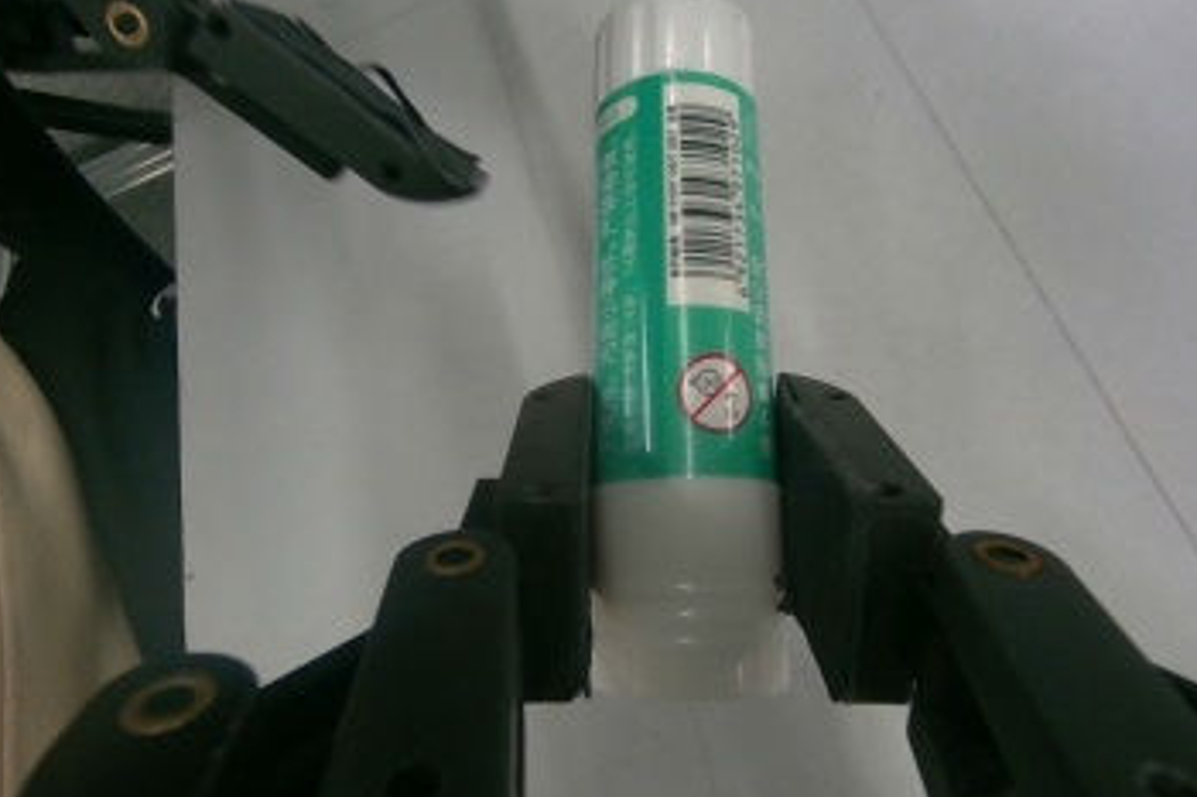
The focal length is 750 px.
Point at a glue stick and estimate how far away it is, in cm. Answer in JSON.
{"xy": [685, 494], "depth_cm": 7.9}
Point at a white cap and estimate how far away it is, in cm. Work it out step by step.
Position in the image: (675, 29)
Edge pixels: (596, 46), (746, 39)
Size in pixels = sqrt((746 - 596)**2 + (46 - 39)**2) = 150 px
True size ~ 1.9 cm
Depth = focal length * true size / size in pixels = 750 * 1.9 / 150 = 9.5 cm
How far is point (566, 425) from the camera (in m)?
0.084
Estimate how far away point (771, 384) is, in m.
0.088
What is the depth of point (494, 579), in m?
0.064
